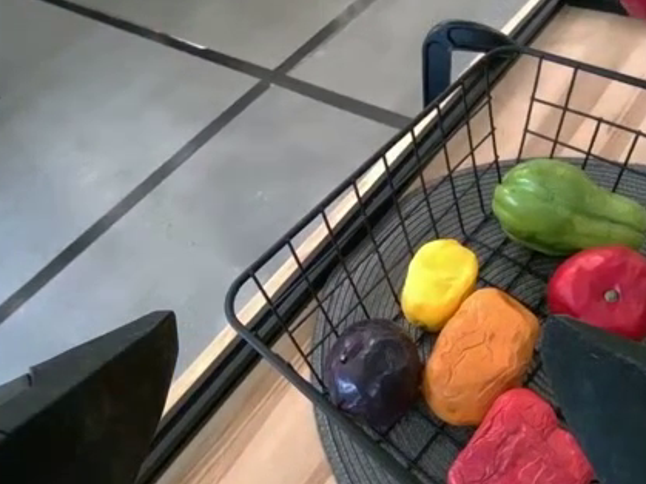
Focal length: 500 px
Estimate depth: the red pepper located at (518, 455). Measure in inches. It's roughly 10 in from the lens.
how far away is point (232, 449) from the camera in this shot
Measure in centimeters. 34 cm, roughly.
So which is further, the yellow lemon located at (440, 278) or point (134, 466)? The yellow lemon located at (440, 278) is further.
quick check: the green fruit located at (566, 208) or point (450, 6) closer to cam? The nearer one is the green fruit located at (566, 208).
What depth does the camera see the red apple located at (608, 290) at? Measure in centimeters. Its depth is about 30 cm.
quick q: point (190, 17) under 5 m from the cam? Yes
